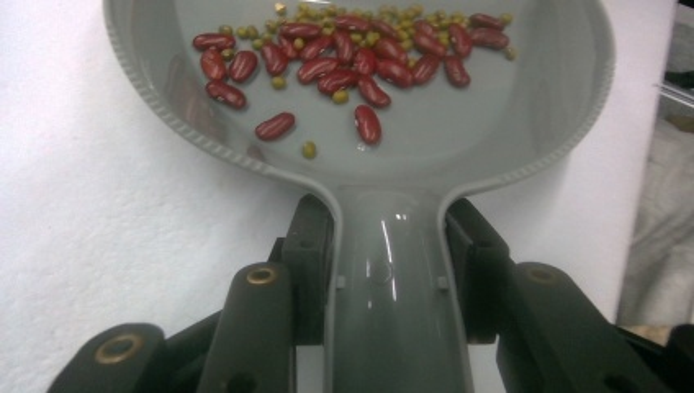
Estimate depth: the beans at (352,56). Answer: approximately 167 millimetres
Say the depth of pixel (473,246). Answer: approximately 74 millimetres
Work out how far pixel (473,246) is from the beans at (352,56). Answer: approximately 123 millimetres
Which of pixel (627,215) or pixel (166,231) is the shorter distance from the camera? Answer: pixel (166,231)
Determine the distance from pixel (498,67) to pixel (627,215). Answer: approximately 84 millimetres
depth of pixel (351,279) Answer: approximately 84 millimetres
